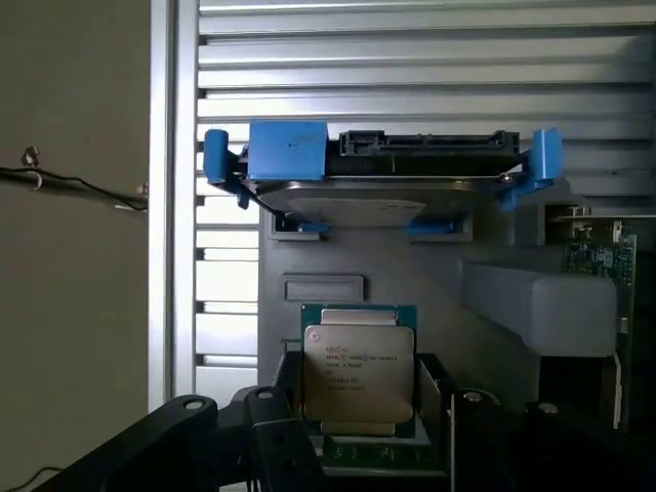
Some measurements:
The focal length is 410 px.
Which of point <387, 213> and point <571, 291> is the camera farther from? Format: JSON
Answer: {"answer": "point <387, 213>"}
Tell me how far into the scene point <275, 160> sits, measured from the camera. [cm] Round it. Format: JSON
Answer: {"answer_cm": 13}
Judging from the image, how far is point <243, 141> from point <275, 160>, in cm? Round it. Format: JSON
Answer: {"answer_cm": 18}
What's the camera's distance to point <243, 141>, in cm? Round it. Format: JSON
Answer: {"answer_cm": 29}
What's the depth to point <458, 369>, in cm? Round it. Format: JSON
Answer: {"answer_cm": 27}
Could you estimate how far point <40, 416> is from the camera, in cm? Round it. Format: JSON
Answer: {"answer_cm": 116}
Say the depth of point <434, 333>. [cm] Round it. Format: JSON
Answer: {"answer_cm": 27}
If you measured straight from point <571, 291> to point <434, 333> with a ruler, what would you get, in cm? Round it. Format: JSON
Answer: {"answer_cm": 14}
